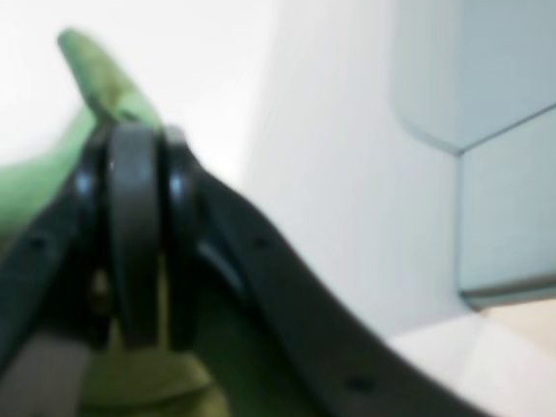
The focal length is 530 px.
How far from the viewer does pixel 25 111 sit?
249 mm

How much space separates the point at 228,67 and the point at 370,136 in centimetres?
10.5

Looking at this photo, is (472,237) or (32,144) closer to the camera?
(32,144)

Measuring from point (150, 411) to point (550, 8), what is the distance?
0.315 metres

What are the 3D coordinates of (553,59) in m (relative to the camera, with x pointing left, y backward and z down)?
(-0.147, -0.333, -0.082)

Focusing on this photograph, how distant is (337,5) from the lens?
0.393 meters

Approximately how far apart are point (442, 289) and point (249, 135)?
5.95 inches

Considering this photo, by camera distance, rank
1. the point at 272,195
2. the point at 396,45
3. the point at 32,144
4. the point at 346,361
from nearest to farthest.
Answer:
the point at 346,361, the point at 32,144, the point at 272,195, the point at 396,45

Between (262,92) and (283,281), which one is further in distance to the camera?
(262,92)

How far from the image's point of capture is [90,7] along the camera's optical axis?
0.945 ft

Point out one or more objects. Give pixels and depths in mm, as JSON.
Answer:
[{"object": "panel", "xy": [552, 46], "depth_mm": 338}]

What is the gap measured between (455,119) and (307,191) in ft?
0.441

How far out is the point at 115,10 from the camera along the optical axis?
0.296 metres

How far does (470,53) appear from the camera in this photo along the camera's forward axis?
40.1 cm

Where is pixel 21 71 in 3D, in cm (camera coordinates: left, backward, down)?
(13.2, -25.5, -7.1)

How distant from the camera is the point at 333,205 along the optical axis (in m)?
0.334

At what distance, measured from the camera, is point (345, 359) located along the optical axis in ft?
0.213

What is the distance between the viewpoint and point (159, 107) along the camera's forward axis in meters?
0.292
